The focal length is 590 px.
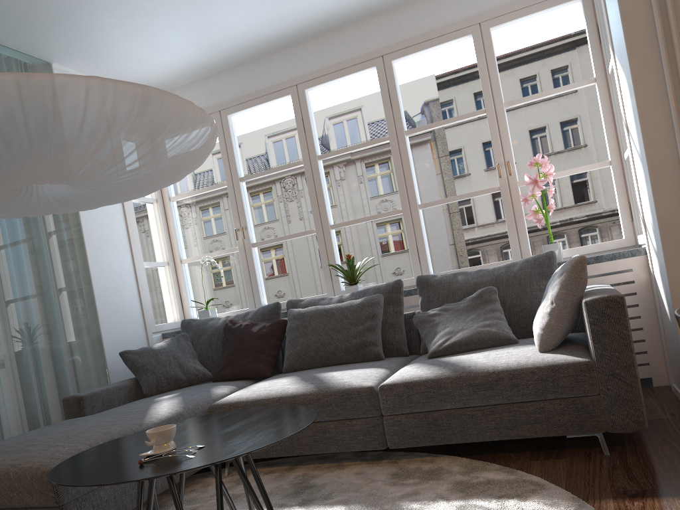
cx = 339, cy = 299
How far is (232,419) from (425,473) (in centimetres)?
95

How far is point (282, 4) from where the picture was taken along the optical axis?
3.84m

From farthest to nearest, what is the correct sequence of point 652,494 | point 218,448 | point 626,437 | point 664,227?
point 664,227
point 626,437
point 652,494
point 218,448

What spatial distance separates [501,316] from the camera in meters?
3.16

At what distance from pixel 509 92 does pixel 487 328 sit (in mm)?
57287

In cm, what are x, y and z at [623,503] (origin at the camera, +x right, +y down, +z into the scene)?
(94, 68, 194)

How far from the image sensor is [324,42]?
4.33m

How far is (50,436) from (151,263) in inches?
85.8

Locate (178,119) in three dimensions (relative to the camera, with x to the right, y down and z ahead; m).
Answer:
(-0.58, -0.64, 2.10)

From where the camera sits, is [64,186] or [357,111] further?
[357,111]

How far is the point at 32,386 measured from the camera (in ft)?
11.5

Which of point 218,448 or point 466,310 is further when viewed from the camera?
point 466,310

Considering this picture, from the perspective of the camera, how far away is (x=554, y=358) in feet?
8.24

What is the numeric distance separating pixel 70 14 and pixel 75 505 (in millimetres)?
2847

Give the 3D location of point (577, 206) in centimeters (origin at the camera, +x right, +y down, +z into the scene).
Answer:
(2145, -834, 5307)

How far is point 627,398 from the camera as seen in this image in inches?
93.0

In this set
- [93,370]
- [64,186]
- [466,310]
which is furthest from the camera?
[93,370]

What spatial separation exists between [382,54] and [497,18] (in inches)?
31.5

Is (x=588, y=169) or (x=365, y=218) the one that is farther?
(x=365, y=218)

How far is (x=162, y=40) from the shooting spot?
4.03 meters

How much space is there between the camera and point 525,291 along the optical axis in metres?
3.27

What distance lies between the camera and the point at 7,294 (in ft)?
11.3

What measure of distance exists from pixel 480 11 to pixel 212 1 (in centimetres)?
175
